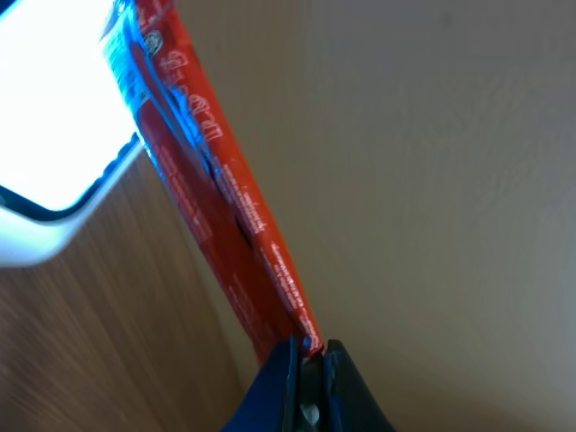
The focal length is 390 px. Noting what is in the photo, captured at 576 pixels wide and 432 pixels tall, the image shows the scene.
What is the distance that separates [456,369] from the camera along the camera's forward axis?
16.43 inches

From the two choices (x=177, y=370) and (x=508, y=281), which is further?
(x=177, y=370)

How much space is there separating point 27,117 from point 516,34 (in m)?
0.210

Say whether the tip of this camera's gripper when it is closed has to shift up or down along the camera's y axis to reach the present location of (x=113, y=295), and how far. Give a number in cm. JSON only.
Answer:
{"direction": "down", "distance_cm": 2.6}

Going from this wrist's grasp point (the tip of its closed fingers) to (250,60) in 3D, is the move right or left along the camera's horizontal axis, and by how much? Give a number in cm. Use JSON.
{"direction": "left", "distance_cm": 2.8}

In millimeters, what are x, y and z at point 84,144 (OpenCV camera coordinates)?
(-77, -27, 152)

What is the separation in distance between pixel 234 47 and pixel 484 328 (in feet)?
1.048

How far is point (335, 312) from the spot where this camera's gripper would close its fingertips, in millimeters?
327

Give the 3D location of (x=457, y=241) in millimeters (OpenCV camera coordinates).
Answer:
(129, 20, 287)

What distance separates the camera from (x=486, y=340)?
36.3 centimetres

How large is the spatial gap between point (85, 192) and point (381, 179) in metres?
0.182

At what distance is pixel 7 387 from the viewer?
227 mm

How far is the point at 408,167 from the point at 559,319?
0.196 metres

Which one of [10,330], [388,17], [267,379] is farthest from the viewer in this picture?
[10,330]

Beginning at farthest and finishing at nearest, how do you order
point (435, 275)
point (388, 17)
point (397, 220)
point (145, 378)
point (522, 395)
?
point (522, 395)
point (145, 378)
point (435, 275)
point (397, 220)
point (388, 17)

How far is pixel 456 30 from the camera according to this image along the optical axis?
18.9 cm

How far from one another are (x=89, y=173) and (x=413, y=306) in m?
0.300

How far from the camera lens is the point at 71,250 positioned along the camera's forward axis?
253 mm

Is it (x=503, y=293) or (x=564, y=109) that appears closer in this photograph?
(x=564, y=109)

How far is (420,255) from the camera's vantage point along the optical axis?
0.309 m

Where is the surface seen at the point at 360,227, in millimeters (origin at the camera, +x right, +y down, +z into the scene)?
(58, 9, 308)

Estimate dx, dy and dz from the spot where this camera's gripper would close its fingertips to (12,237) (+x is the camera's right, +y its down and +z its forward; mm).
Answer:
(-105, -27, 52)

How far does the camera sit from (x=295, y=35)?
0.716 feet

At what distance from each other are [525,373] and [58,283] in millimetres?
425

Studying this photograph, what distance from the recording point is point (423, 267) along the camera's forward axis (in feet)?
1.045

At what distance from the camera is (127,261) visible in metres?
0.312

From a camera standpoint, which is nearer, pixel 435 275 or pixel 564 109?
pixel 564 109
